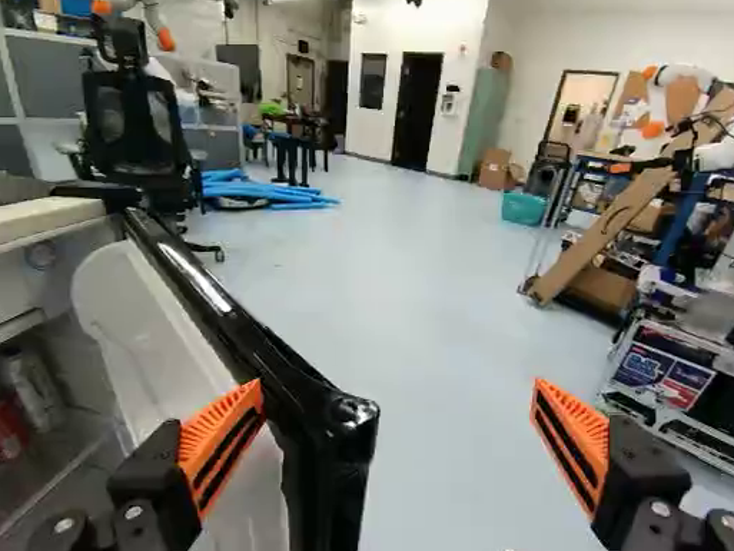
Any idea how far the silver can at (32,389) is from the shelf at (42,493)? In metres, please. 0.158 metres
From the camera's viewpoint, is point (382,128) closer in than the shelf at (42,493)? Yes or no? no
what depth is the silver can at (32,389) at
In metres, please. 0.554 metres
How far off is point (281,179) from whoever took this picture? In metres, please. 4.276 metres
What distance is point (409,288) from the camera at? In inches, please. 87.2 inches
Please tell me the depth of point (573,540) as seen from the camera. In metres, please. 0.818 metres
